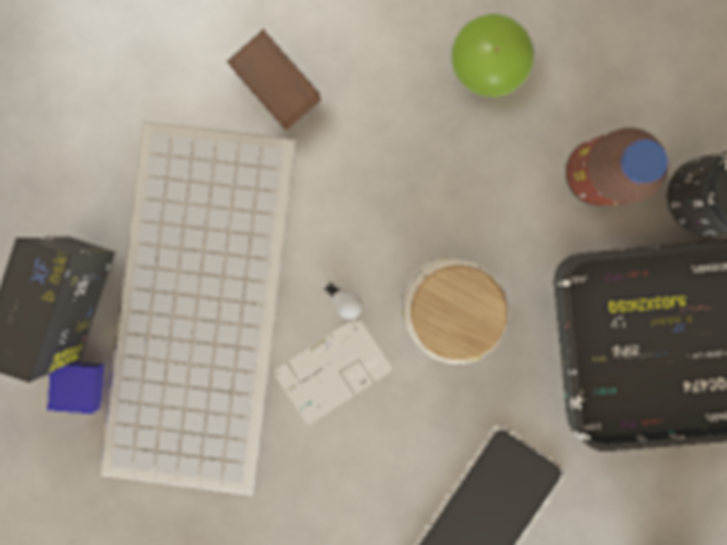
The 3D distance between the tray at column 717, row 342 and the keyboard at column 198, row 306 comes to 43 cm.
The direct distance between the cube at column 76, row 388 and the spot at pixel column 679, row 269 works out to 51 cm.
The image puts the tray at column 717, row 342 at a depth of 112 cm.
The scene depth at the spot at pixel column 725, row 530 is 113 cm.
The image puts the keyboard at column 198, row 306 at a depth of 111 cm.
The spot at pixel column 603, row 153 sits 98 cm from the camera.
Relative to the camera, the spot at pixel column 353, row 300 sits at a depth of 110 cm.
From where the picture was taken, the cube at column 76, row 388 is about 108 cm away.
